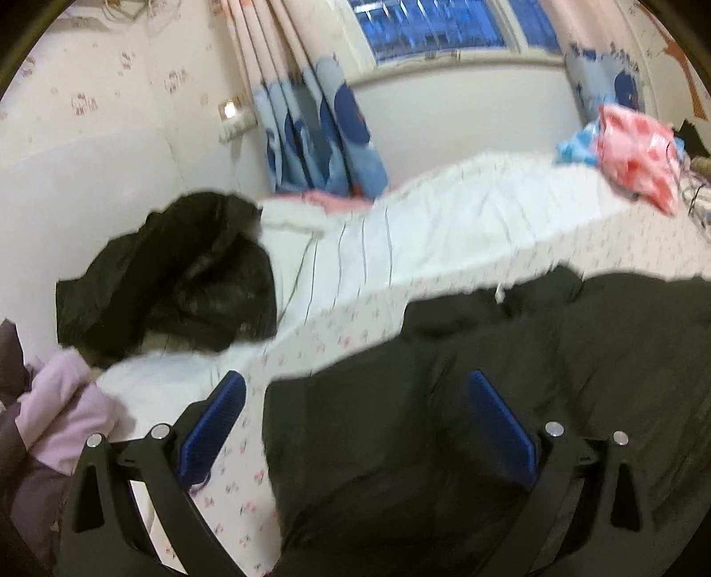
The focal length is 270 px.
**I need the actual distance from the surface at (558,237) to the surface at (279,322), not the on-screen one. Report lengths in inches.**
Approximately 21.2 inches.

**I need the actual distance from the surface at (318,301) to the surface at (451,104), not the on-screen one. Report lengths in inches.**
Approximately 29.9 inches.

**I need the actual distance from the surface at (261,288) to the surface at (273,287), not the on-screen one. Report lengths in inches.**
Approximately 1.1 inches.

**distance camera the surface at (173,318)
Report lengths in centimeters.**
Somewhere near 40.4 centimeters.

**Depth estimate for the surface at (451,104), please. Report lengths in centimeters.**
The camera is 68.7 centimeters from the surface at (451,104).

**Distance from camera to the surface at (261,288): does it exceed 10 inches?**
Yes.

